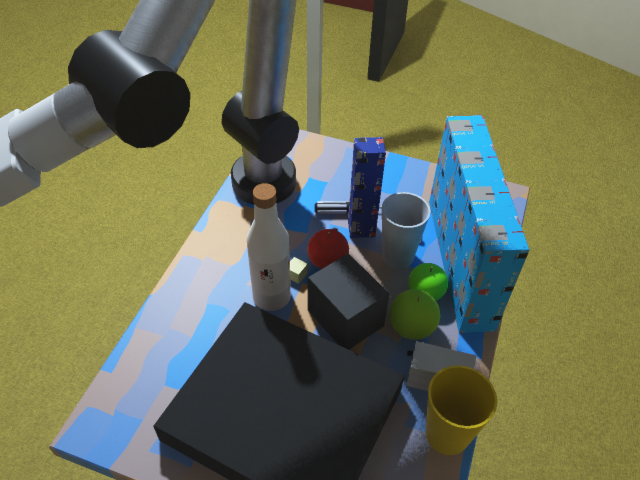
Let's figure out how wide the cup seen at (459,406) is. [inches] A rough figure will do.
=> 3 in
